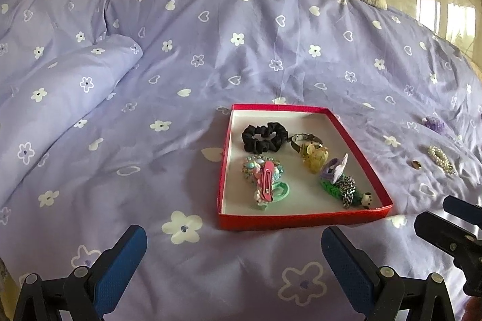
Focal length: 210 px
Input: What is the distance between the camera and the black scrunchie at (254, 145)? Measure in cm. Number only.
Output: 32.8
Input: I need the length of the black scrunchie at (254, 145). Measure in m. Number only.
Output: 0.078
